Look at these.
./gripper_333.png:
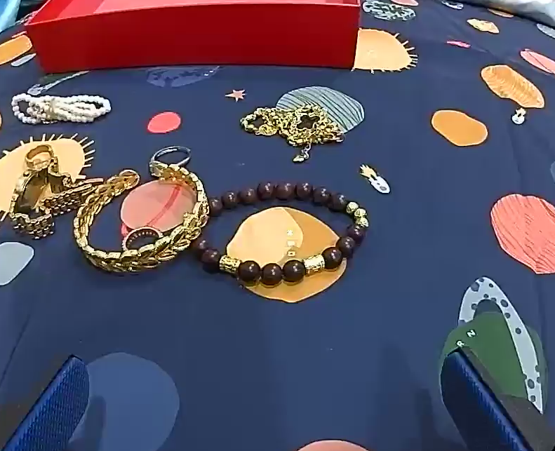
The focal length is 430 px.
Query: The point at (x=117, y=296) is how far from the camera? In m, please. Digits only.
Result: 0.154
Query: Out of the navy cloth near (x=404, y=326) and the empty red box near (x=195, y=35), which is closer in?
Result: navy cloth
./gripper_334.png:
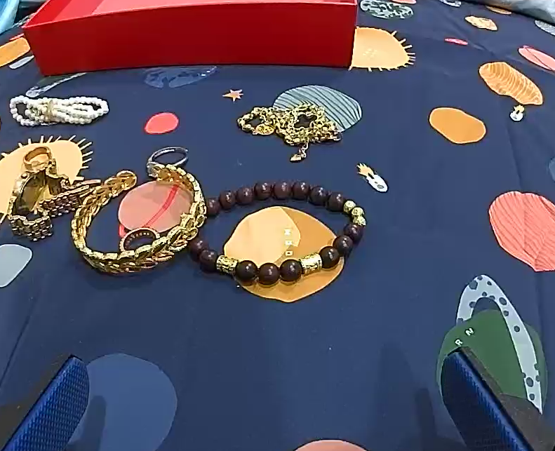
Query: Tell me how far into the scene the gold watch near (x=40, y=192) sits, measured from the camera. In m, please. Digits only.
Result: 0.195
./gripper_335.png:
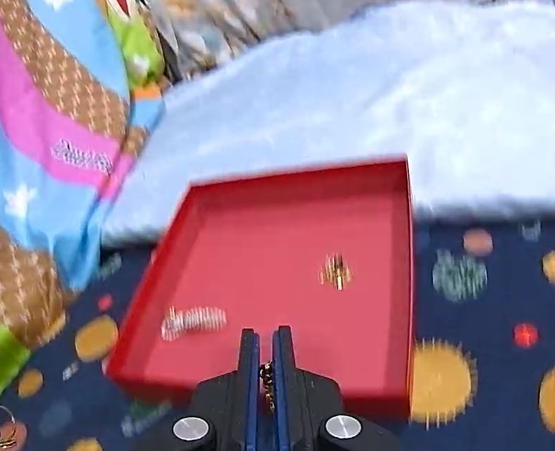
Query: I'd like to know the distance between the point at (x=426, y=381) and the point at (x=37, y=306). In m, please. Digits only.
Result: 0.448
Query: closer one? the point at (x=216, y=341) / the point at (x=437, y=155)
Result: point at (x=216, y=341)
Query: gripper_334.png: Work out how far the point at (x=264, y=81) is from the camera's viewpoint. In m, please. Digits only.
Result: 0.258
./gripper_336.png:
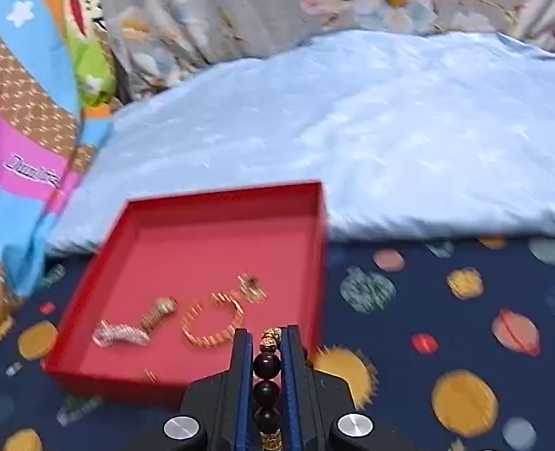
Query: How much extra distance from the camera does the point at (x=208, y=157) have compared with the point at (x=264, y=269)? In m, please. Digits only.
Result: 0.250
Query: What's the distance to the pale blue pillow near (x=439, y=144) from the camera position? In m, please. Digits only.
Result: 0.602
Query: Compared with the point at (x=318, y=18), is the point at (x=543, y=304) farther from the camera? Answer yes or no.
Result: no
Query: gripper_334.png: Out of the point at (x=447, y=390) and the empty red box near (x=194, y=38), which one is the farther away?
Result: empty red box near (x=194, y=38)
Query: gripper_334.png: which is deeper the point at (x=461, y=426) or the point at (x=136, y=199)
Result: point at (x=136, y=199)
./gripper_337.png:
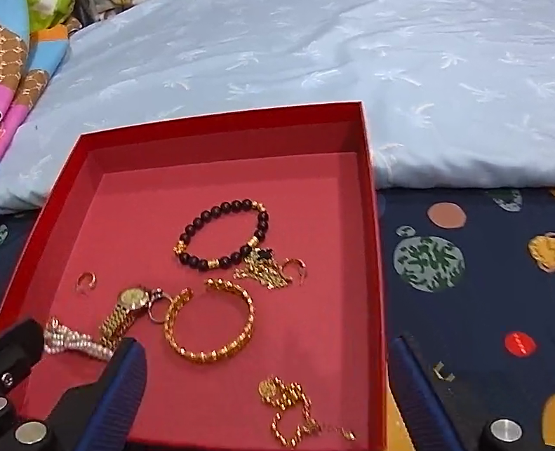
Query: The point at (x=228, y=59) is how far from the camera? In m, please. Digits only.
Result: 0.544
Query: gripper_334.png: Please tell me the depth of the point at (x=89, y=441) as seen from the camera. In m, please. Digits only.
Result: 0.115
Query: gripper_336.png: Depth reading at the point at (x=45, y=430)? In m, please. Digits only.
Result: 0.328
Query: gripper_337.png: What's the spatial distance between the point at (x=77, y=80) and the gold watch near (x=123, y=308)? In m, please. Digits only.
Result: 0.482
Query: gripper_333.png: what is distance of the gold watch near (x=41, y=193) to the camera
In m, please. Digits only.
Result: 0.194
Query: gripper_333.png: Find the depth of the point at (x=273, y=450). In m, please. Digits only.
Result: 0.116
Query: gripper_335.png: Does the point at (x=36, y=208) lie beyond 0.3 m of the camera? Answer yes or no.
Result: yes
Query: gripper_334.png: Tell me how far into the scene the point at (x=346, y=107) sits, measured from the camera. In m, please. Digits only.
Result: 0.237
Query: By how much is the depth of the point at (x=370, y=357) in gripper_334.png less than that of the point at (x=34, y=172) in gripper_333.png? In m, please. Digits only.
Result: 0.050
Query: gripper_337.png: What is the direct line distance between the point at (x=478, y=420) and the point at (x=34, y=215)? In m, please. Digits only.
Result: 0.469
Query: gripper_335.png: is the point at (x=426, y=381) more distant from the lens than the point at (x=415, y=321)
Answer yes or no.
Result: no
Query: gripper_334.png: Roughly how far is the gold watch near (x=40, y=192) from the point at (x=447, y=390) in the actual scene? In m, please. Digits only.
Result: 0.198
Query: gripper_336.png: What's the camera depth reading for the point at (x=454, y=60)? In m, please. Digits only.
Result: 0.930
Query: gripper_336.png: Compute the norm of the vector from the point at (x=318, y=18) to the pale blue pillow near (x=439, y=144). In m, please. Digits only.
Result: 0.669
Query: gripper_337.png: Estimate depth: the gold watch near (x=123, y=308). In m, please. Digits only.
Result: 0.273
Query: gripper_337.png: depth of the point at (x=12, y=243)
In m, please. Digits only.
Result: 0.391
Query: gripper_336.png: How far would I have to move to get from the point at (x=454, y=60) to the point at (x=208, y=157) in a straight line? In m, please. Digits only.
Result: 0.652
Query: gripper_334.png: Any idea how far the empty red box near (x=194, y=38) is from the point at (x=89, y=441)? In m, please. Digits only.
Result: 0.241
